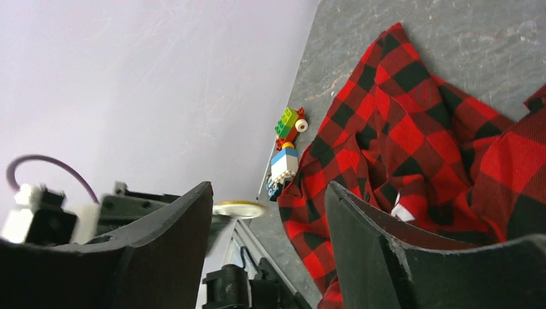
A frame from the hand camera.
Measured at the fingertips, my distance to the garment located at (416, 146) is 25.7 centimetres.
